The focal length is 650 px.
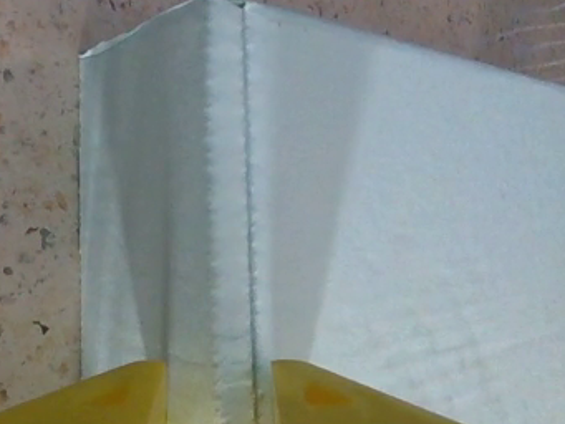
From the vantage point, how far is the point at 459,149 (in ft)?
0.451

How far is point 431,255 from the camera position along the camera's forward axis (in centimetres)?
12.9

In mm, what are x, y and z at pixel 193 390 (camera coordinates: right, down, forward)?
(-12, 24, 90)

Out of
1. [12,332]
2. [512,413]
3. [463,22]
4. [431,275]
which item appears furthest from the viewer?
[463,22]

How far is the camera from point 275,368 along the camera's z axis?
0.289 ft

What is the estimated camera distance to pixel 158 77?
3.78 inches

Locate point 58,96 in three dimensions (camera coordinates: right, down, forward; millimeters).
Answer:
(-41, -21, 113)

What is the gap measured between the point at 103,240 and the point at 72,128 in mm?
23

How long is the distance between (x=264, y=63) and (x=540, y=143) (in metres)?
0.096

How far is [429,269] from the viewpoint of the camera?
5.05 inches

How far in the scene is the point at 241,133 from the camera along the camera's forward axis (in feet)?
0.305

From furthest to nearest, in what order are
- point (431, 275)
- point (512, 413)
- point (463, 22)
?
1. point (463, 22)
2. point (512, 413)
3. point (431, 275)

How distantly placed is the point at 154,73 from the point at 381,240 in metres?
0.050

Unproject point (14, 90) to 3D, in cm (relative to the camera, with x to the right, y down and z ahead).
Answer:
(-4.6, -2.1, 10.5)

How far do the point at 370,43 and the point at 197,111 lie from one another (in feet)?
0.135

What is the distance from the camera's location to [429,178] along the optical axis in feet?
0.423

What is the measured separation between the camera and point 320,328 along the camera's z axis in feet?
0.344

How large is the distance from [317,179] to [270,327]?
0.025 m

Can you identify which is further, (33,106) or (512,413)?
(512,413)

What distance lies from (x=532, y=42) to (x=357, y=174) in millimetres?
325

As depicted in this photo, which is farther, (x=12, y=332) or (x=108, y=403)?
(x=12, y=332)

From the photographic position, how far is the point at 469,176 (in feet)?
0.460

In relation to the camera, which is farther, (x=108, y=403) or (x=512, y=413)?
(x=512, y=413)
